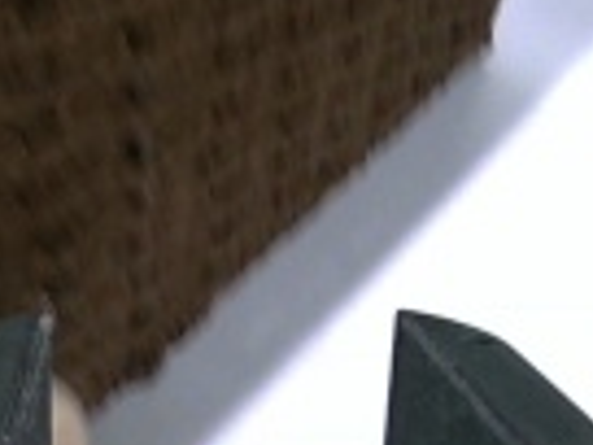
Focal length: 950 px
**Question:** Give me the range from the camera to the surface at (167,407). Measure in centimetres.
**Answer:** About 22.6 centimetres from the camera.

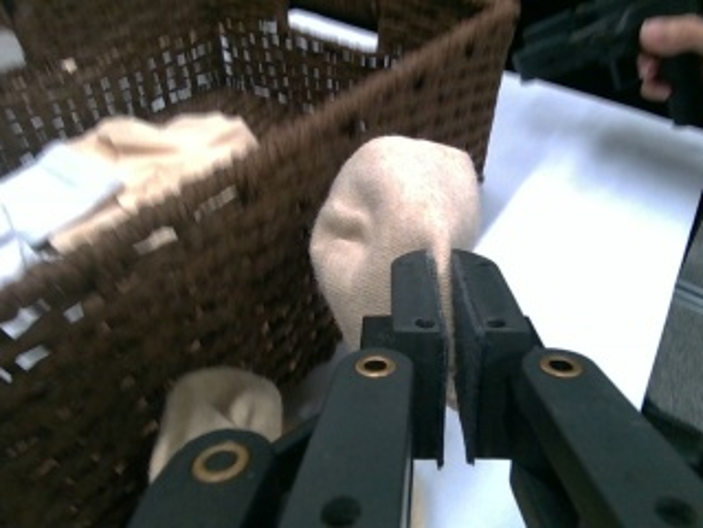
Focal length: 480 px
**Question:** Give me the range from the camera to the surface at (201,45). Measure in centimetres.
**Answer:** About 40.5 centimetres from the camera.

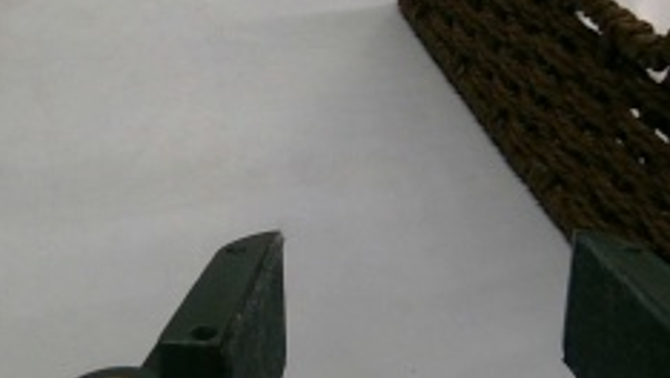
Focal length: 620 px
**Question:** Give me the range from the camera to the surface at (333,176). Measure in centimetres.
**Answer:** About 24.1 centimetres from the camera.

